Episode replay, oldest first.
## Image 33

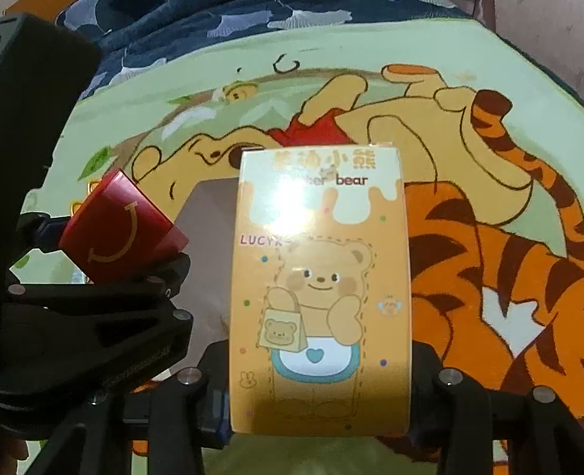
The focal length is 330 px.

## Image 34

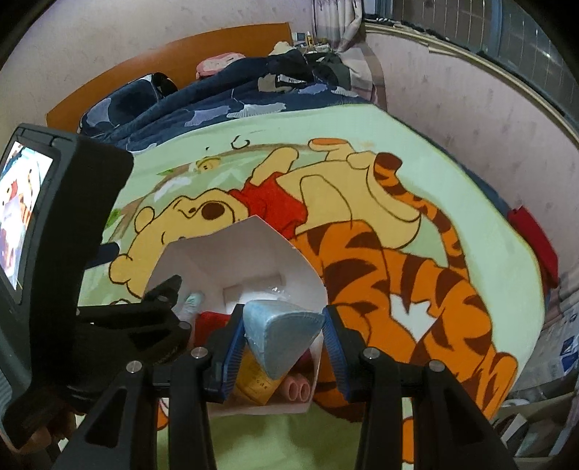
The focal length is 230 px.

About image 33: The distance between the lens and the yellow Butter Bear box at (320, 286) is 79 millimeters.
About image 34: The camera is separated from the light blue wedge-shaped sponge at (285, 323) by 89 millimeters.
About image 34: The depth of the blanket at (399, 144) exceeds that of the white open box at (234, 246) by 400 millimeters.
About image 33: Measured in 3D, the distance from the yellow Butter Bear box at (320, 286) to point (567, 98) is 869 millimeters.
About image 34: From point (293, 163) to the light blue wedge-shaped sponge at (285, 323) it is 544 millimeters.
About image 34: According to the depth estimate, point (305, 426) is 235 millimeters from the camera.
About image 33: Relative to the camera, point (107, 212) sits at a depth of 144 millimeters.
